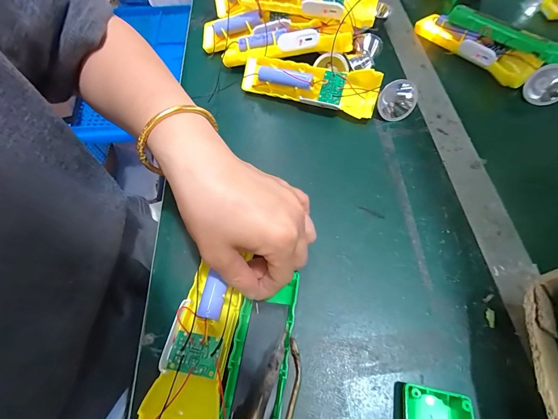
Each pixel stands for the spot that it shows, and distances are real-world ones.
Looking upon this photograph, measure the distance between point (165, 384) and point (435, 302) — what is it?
0.221 metres

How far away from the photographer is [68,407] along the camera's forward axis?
0.238 metres

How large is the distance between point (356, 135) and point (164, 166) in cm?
23.0

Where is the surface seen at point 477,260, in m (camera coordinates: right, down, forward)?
(0.179, 0.046, 0.256)

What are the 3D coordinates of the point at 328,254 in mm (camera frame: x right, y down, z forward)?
(46, 42, 263)

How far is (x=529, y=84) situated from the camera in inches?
14.13

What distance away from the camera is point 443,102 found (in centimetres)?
34.8

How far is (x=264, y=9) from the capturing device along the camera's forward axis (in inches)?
13.96

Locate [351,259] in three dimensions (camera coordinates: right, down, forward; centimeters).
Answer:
(6.6, 4.5, 25.9)

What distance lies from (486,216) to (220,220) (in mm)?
258

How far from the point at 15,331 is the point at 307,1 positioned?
1.312ft

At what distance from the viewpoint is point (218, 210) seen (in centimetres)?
17.2

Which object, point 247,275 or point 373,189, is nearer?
point 247,275

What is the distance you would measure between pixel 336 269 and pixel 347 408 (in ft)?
0.339

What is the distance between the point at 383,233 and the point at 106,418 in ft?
1.005

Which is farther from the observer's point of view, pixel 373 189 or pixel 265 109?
pixel 265 109

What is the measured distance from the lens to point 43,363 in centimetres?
18.5

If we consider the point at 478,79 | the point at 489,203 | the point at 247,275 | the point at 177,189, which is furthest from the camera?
the point at 478,79

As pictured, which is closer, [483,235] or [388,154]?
[483,235]

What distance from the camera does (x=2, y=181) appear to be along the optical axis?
0.163 metres

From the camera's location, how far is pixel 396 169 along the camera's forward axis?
306 millimetres

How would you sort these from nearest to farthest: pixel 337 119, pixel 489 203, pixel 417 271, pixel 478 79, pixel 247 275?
1. pixel 247 275
2. pixel 417 271
3. pixel 489 203
4. pixel 337 119
5. pixel 478 79

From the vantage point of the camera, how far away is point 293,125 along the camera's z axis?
0.352 m
